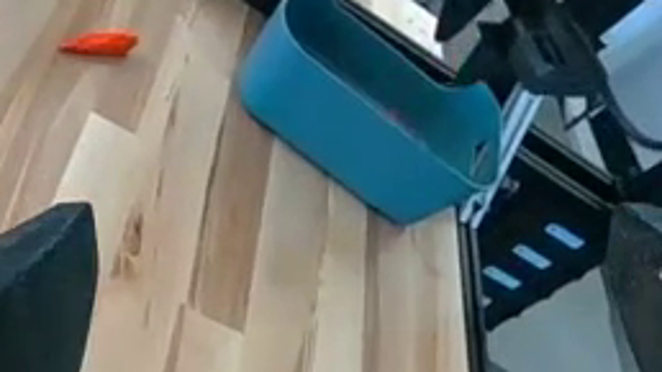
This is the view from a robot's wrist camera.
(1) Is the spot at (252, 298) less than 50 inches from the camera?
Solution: Yes.
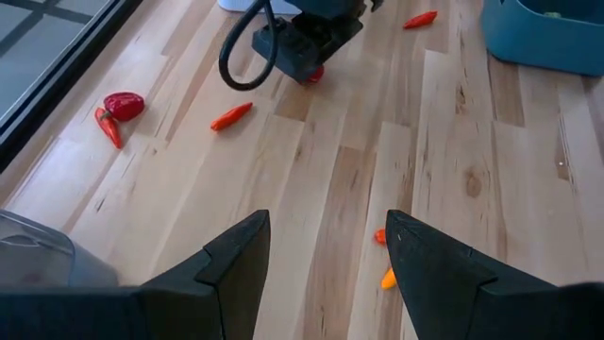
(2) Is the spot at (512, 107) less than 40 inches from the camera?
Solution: Yes.
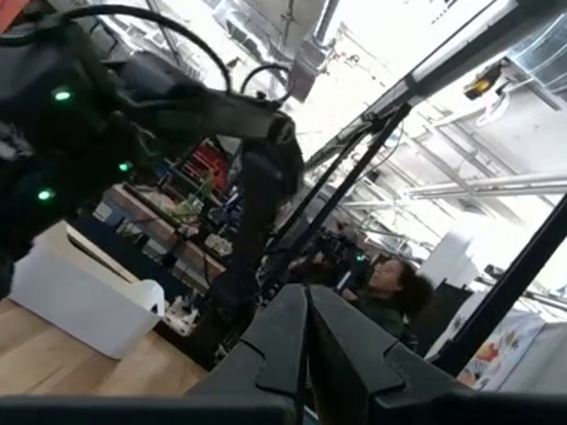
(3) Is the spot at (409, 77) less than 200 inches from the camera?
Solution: Yes.
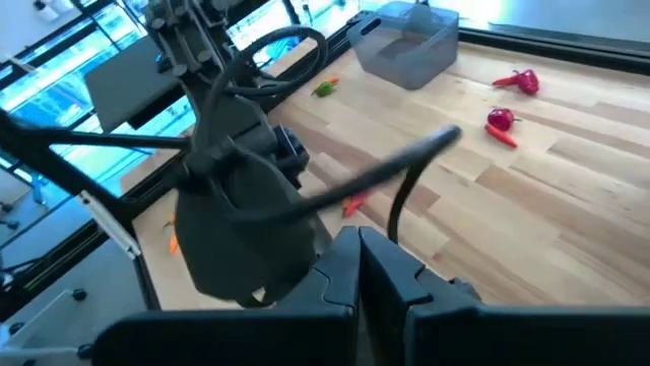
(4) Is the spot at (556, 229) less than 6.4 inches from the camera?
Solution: No.
